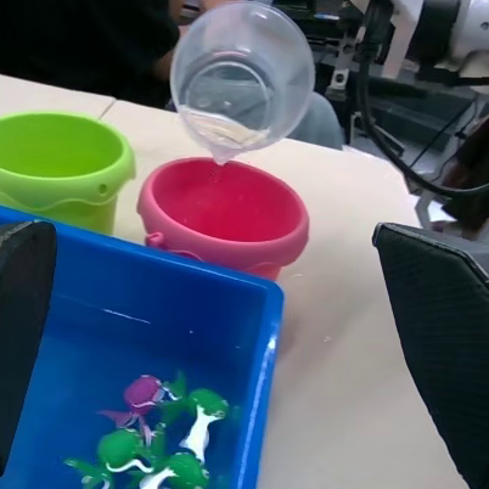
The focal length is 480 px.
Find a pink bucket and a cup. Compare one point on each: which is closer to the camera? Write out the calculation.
Pink bucket: at (225, 212), depth ≈ 37.8 cm
Cup: at (241, 77), depth ≈ 33.4 cm
Compare the depths: 33.4 < 37.8
Closer to the camera: cup
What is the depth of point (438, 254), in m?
0.077
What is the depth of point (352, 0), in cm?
30.0
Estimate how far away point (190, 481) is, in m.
0.225
